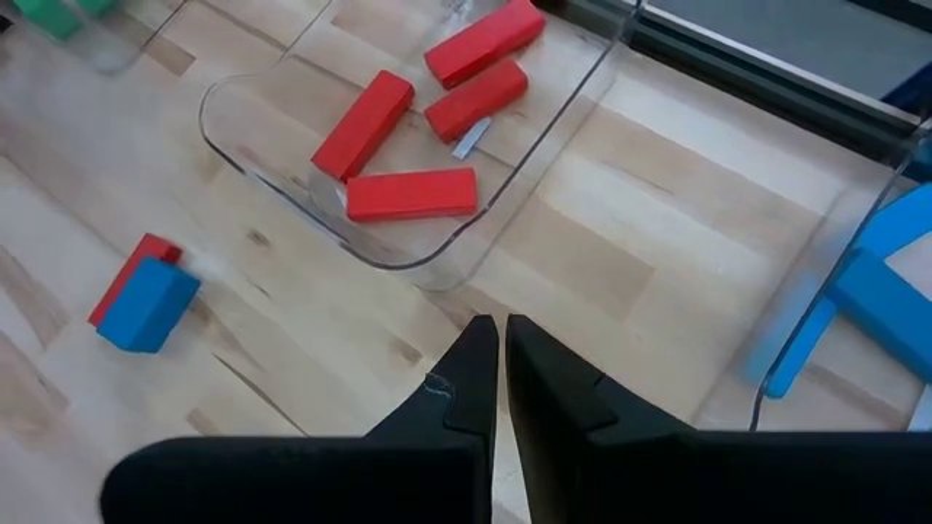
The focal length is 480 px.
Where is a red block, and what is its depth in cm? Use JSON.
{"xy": [354, 140], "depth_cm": 34.4}
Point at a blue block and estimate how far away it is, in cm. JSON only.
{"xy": [156, 296], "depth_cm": 32.0}
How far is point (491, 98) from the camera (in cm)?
33.9
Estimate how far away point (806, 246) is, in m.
0.298
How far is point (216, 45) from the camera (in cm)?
41.2
